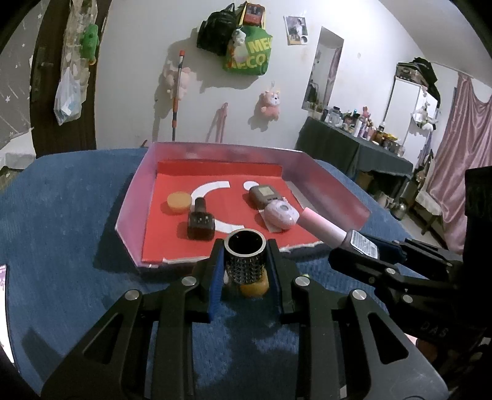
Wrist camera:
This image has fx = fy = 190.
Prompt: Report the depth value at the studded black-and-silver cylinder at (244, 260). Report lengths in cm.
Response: 10.5 cm

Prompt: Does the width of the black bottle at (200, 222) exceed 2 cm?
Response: yep

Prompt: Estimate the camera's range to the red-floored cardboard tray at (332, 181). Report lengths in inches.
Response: 12.6 in

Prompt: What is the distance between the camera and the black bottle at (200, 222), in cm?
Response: 22.7 cm

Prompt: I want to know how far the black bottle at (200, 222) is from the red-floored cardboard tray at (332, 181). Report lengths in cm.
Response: 24.1 cm

